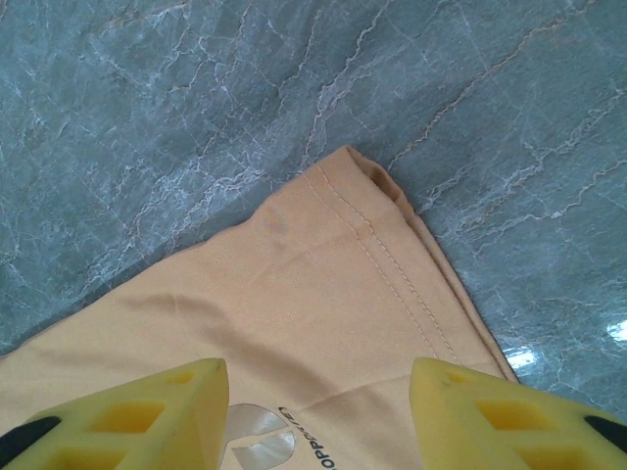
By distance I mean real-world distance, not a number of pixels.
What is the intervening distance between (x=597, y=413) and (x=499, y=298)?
2.79 inches

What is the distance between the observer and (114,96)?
154 millimetres

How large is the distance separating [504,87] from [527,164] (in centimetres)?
2.5

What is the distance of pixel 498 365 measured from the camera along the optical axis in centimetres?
14.1

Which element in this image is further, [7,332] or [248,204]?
[7,332]

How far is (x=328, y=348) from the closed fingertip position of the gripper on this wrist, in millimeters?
67

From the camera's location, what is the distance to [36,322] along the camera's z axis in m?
0.206

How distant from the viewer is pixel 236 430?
186mm

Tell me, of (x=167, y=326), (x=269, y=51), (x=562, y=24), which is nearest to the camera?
(x=562, y=24)

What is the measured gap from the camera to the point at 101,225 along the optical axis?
6.85 inches

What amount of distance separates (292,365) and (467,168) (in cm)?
10.7

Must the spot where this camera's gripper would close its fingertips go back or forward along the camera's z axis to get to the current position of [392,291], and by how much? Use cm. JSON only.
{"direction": "forward", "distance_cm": 5.1}

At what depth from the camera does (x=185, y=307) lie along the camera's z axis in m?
0.174

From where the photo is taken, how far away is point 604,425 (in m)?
0.061

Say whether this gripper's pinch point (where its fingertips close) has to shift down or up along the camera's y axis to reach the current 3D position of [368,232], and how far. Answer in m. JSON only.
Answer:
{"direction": "up", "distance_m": 0.035}

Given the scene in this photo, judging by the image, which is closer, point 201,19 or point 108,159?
point 201,19

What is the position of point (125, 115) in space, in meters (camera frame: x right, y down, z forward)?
(-0.078, -0.047, 0.155)

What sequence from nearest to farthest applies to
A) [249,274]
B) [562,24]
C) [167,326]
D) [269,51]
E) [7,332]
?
1. [562,24]
2. [269,51]
3. [249,274]
4. [167,326]
5. [7,332]

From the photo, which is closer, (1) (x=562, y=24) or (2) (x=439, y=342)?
(1) (x=562, y=24)

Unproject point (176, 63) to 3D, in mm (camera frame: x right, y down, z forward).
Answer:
(-53, -63, 142)

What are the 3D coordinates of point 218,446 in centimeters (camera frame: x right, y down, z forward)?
(-2.3, 5.0, 8.8)

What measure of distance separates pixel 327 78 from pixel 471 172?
0.057 metres

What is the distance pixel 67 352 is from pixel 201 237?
116 mm

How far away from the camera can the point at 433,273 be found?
0.138 m

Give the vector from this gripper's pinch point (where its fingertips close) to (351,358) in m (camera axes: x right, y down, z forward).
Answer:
(0.013, 0.017, 0.064)

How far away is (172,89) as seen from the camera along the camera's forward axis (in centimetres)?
14.6

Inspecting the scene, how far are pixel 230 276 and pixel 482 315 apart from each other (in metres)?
0.100
